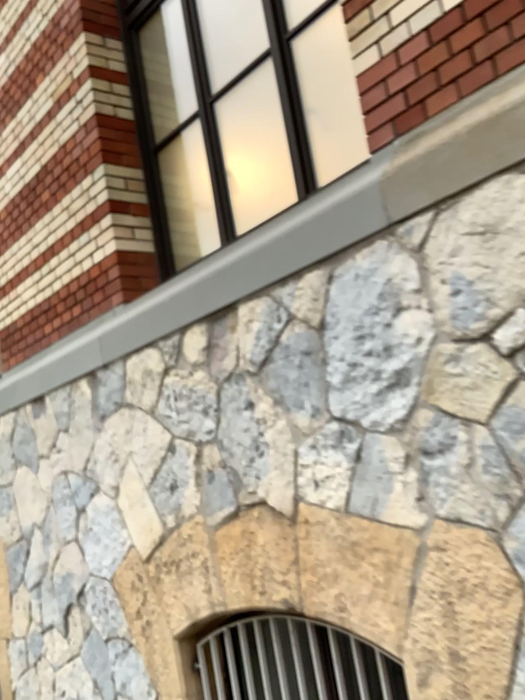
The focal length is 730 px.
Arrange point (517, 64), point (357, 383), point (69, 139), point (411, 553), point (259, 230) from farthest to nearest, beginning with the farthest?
point (69, 139) > point (259, 230) > point (357, 383) > point (411, 553) > point (517, 64)

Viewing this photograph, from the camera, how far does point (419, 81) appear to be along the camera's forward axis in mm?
2333

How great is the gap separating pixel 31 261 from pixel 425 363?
318cm

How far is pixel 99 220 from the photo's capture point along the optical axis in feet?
13.3

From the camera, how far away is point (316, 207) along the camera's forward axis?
8.57ft

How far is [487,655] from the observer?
2054 millimetres

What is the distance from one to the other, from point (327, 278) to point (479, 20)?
92 centimetres

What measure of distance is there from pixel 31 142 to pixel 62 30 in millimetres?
705

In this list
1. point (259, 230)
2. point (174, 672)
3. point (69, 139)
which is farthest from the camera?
point (69, 139)

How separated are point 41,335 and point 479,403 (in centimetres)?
324

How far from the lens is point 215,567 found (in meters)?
3.04

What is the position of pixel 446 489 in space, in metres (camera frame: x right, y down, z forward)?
(0.54, 0.41, 2.16)

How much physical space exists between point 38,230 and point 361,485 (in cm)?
301

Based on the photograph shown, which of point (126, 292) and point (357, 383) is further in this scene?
point (126, 292)

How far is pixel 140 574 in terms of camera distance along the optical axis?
3.46 meters

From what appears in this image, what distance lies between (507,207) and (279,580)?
1573 mm

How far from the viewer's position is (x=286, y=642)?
9.33 ft

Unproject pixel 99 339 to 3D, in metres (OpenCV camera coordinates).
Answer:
(-0.84, -0.05, 3.76)

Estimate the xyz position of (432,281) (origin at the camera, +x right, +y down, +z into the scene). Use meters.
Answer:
(0.51, -0.20, 2.19)

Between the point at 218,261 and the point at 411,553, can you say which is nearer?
the point at 411,553

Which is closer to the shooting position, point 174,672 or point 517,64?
point 517,64

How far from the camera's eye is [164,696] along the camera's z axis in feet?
10.8

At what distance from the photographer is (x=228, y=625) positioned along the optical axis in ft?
10.1
